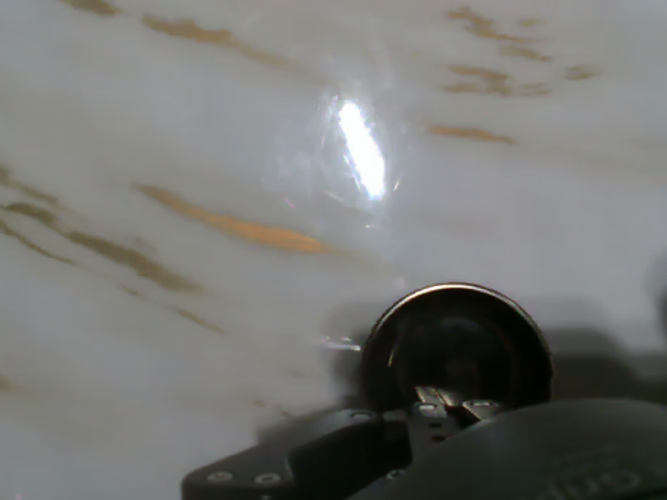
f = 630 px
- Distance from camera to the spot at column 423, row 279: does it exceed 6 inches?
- Yes.
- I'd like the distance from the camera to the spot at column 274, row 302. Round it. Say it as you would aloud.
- Nine inches.
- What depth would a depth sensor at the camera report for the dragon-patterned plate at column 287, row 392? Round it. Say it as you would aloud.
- Not in frame.
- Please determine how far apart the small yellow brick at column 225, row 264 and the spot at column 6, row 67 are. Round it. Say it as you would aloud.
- No small yellow brick visible.
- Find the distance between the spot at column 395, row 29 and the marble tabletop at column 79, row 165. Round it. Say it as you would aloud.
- Five inches.
